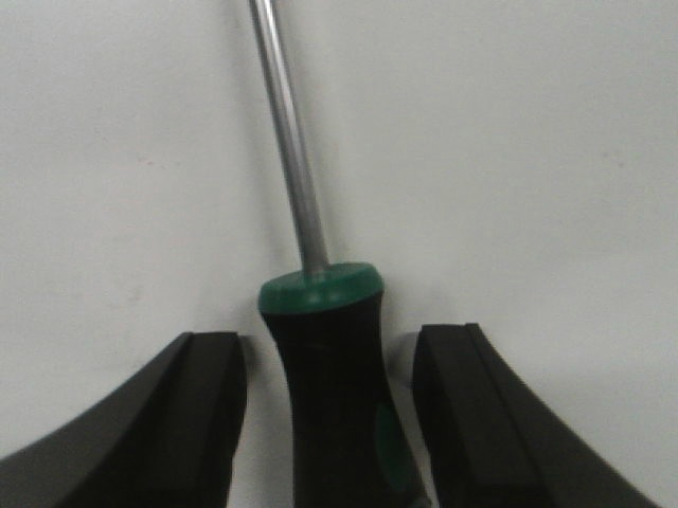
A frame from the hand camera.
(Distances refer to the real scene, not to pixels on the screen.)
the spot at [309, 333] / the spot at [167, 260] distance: 4.7 cm
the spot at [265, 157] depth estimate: 12.7 cm
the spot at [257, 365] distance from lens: 13.2 cm
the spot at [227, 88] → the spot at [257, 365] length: 6.9 cm
